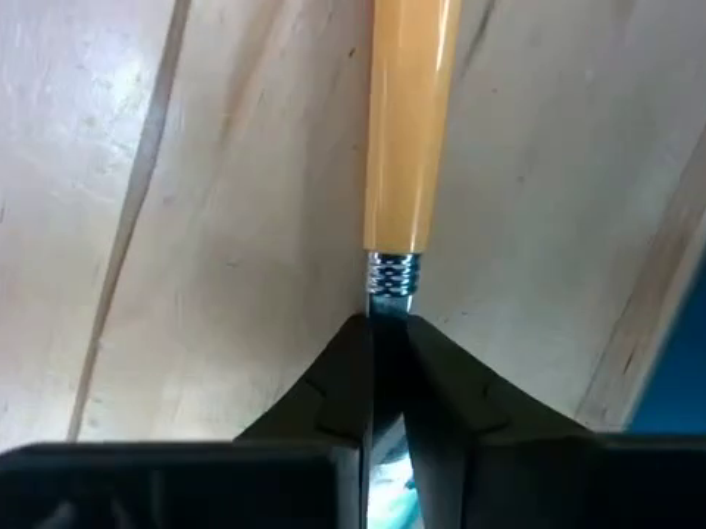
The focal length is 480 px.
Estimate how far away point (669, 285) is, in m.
0.122
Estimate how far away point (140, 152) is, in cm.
8.7
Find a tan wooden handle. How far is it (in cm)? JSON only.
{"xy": [416, 22], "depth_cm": 8.3}
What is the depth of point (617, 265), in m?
0.117
